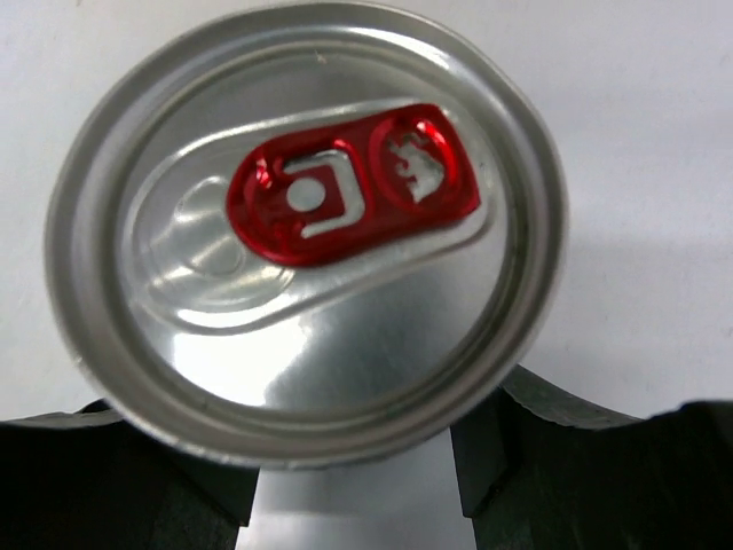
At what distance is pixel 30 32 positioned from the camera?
0.736 feet

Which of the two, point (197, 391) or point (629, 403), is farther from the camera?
point (629, 403)

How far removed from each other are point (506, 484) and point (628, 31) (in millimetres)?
224

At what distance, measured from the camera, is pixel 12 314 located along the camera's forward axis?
184 millimetres

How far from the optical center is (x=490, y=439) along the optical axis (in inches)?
3.33

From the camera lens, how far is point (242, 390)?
0.072 meters

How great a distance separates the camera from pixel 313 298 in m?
0.074

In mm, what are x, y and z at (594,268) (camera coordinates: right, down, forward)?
(88, -2, 180)

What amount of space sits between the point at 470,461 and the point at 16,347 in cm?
18.4

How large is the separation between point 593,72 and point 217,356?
21.1cm

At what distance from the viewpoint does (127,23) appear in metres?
0.224

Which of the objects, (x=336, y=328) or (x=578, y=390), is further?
(x=578, y=390)

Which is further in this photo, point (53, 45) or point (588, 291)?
point (53, 45)

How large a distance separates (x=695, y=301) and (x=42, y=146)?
0.952ft

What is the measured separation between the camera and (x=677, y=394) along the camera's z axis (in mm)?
166

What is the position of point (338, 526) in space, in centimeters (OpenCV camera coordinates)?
(-1.3, 8.9, 15.8)

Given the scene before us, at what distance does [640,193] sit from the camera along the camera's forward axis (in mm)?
189

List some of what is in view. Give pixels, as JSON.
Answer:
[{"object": "red-tabbed can", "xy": [302, 228]}]
